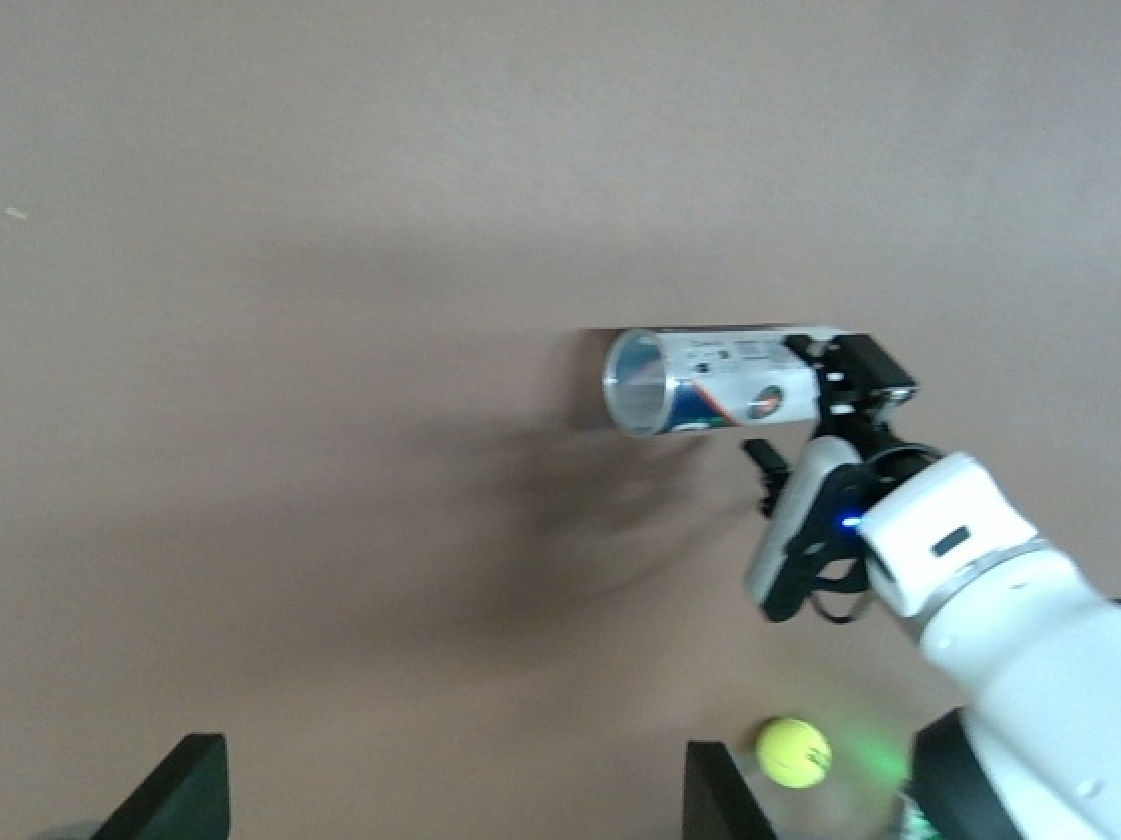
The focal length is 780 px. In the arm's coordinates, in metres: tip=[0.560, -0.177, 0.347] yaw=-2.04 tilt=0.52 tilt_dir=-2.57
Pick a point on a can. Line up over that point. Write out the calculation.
Can: at (708, 383)
Spot straight below the gripper: (221, 420)
Gap right in the picture ~ 0.275 m
Gap up in the picture ~ 0.011 m
Picture right, in the arm's axes = (cos(yaw), sin(yaw)) = (cos(-2.04), sin(-2.04)) = (-0.452, -0.892)
Picture up, in the arm's axes = (-sin(yaw), cos(yaw)) = (0.892, -0.452)
Move = gap right * picture right + gap up * picture up = 0.275 * (-0.452, -0.892) + 0.011 * (0.892, -0.452) = (-0.114, -0.250) m
New position = tip + move = (0.560, -0.177) + (-0.114, -0.250) = (0.446, -0.427) m
Length of the move = sqrt((-0.114)**2 + (-0.250)**2) = 0.275 m
Lined up already (within 0.02 m)? 0.275 >= 0.02, so no
